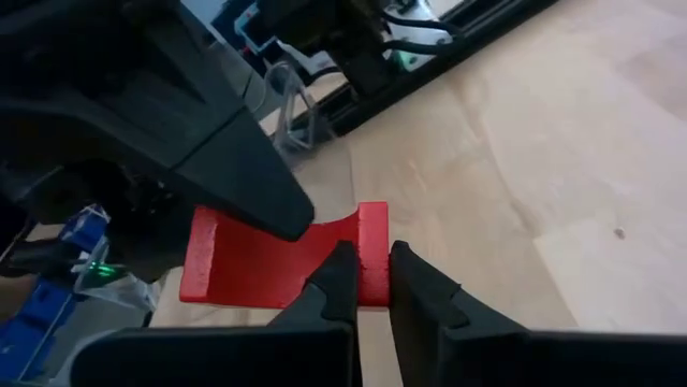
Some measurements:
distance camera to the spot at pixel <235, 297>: 10.6 cm.
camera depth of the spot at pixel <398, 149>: 32.1 cm.
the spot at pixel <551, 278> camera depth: 17.7 cm.
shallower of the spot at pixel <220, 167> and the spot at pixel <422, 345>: The spot at pixel <422, 345>.
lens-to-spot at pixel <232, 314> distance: 32.8 cm.
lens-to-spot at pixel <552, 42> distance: 27.6 cm.
